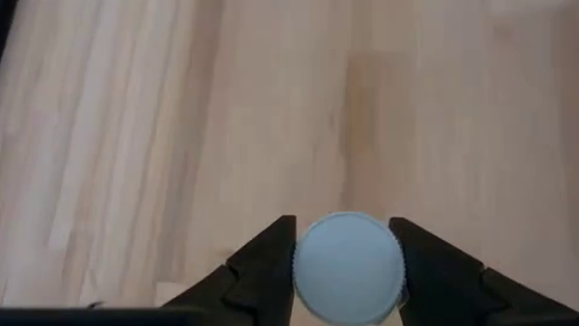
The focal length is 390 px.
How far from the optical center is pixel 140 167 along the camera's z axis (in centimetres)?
30.1

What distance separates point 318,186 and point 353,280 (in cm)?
15.7

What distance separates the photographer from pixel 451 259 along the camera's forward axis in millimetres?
76

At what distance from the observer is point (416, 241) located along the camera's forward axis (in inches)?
3.39

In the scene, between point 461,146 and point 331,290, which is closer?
point 331,290

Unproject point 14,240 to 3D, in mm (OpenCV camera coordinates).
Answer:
(-226, 64, 327)

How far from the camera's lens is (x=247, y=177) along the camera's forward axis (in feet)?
0.871

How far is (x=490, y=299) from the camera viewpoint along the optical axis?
0.060 metres

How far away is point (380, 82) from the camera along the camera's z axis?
25.0cm

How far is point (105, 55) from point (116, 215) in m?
0.148

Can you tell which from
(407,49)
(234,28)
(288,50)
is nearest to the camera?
(407,49)

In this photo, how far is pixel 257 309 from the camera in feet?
0.200

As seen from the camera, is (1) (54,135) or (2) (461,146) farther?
(1) (54,135)

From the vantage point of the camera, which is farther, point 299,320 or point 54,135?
point 54,135

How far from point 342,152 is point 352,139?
0.036 feet

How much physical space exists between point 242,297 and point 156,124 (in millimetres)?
267

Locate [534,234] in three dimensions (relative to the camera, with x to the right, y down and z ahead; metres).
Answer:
(0.129, 0.038, 0.194)

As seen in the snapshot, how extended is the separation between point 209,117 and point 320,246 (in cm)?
21.7

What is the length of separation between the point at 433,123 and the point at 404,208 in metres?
0.055

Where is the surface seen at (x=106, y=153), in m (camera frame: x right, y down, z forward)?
(-0.146, -0.007, 0.317)

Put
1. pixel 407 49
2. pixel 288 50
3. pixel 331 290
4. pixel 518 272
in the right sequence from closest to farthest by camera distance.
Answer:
pixel 331 290 < pixel 518 272 < pixel 407 49 < pixel 288 50

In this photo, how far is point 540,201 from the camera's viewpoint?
0.648 feet

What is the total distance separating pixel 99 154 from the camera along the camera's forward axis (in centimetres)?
32.0
